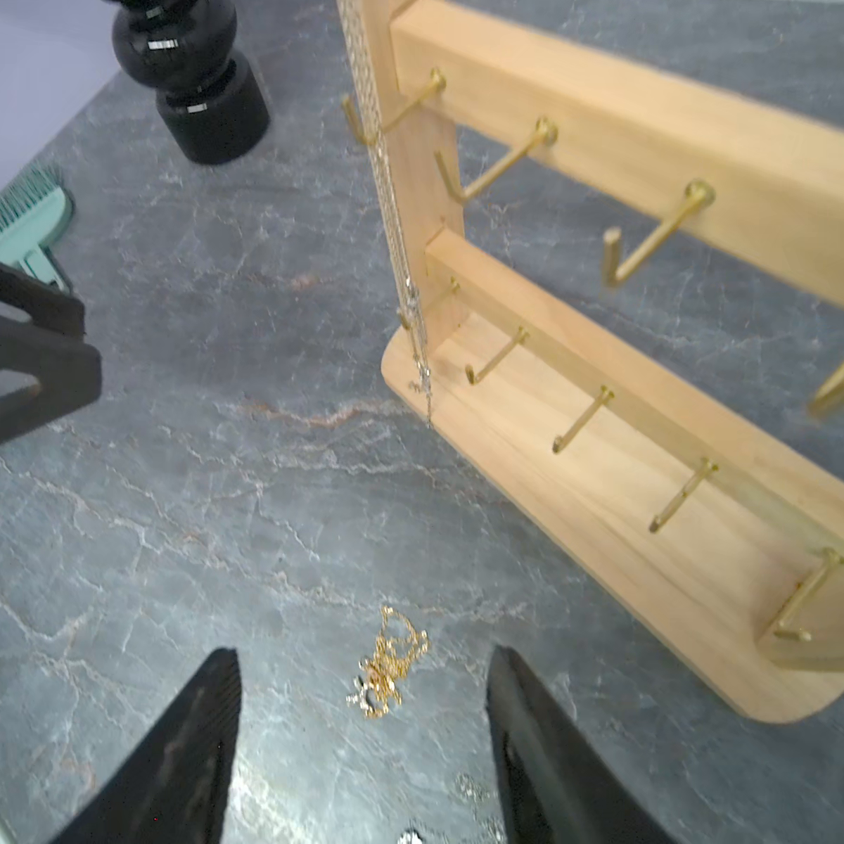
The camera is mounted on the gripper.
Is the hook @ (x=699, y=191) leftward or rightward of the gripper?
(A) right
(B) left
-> A
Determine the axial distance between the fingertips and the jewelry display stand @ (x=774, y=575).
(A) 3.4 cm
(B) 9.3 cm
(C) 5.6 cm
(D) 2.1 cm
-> B
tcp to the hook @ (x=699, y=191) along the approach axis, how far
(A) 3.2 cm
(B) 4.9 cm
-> B
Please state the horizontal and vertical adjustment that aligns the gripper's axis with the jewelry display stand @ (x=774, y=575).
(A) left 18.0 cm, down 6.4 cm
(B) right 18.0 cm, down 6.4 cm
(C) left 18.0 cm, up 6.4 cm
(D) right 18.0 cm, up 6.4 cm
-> B
